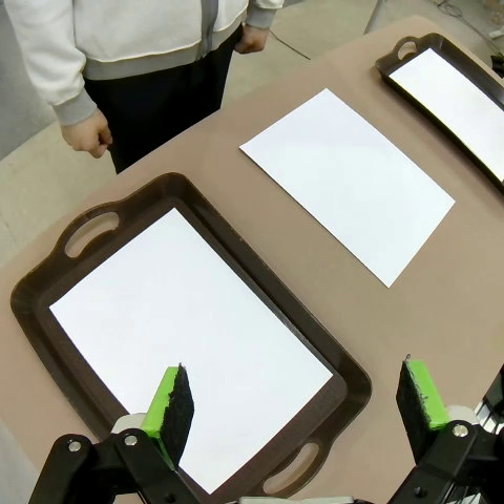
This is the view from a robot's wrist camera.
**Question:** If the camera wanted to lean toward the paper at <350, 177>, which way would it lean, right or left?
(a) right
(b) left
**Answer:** a

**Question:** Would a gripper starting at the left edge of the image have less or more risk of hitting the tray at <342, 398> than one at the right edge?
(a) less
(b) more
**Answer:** a

